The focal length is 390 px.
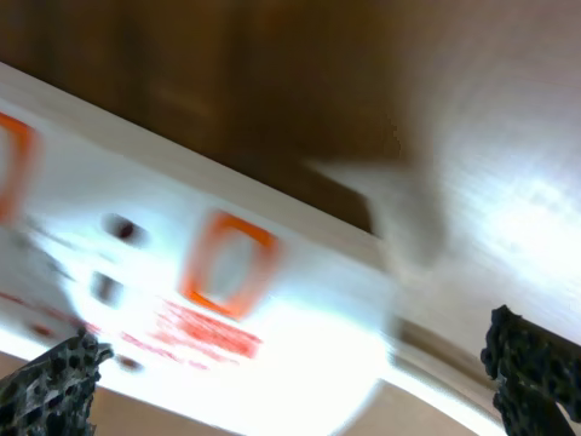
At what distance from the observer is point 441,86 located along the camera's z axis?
92 millimetres

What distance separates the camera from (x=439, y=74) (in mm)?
90

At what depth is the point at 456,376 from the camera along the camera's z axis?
13.0 centimetres

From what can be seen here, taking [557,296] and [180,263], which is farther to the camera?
[557,296]

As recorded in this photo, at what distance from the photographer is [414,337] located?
0.423 feet

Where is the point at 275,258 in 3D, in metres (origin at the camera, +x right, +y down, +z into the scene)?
(-0.003, 0.009, 0.087)

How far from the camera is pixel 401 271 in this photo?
0.116 meters

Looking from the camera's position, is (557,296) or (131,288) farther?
(557,296)

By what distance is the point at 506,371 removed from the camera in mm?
87

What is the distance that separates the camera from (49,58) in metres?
0.090

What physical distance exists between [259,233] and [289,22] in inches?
1.84

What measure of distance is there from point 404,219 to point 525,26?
51mm

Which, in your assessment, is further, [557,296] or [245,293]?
[557,296]

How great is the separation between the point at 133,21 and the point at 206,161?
0.036 meters

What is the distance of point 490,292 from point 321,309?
2.31 inches

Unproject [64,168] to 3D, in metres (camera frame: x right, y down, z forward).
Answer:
(-0.047, -0.010, 0.079)

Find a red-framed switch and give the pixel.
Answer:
[230,262]

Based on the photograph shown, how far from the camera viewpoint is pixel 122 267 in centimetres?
8.9
